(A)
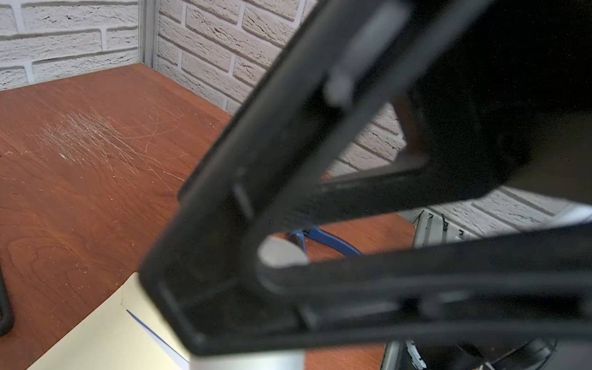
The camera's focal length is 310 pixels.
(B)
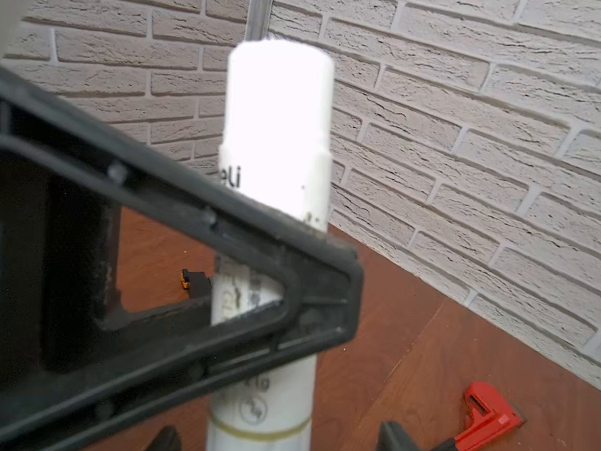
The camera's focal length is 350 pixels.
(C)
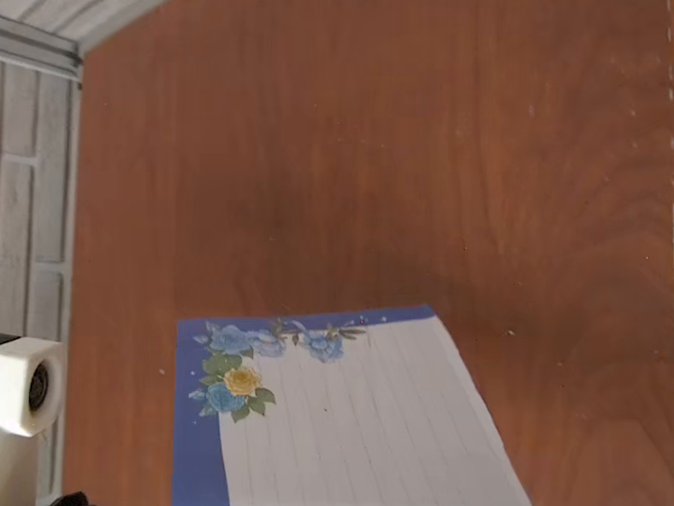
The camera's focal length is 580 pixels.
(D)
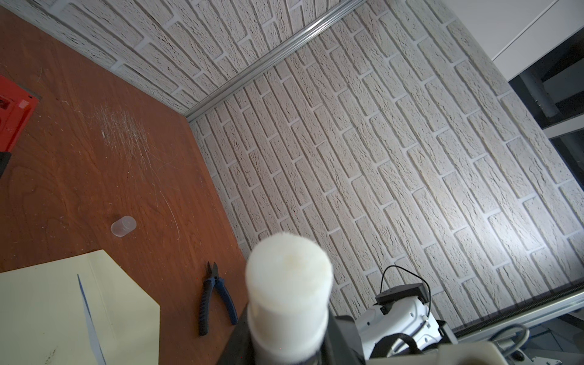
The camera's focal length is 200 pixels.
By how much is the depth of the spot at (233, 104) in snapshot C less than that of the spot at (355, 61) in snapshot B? 23.5 cm
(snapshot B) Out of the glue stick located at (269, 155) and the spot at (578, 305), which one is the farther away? the spot at (578, 305)
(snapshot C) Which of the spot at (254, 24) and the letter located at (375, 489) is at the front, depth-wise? the letter located at (375, 489)
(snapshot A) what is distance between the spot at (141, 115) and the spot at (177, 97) 11.7 cm
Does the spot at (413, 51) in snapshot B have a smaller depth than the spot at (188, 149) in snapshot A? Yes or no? no
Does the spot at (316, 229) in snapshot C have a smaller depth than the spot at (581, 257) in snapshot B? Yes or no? yes
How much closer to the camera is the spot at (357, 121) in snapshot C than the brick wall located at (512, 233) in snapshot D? 18.9 cm
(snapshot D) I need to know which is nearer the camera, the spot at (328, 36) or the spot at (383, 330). the spot at (383, 330)
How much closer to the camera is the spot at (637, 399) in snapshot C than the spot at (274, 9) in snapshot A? 32.6 cm
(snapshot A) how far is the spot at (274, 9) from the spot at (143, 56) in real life 36.9 cm
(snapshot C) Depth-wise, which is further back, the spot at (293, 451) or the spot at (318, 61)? the spot at (318, 61)
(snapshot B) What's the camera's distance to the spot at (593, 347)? 56.2 cm
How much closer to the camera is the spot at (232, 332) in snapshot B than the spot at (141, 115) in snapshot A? 50.6 cm
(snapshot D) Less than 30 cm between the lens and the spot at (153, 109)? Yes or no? no
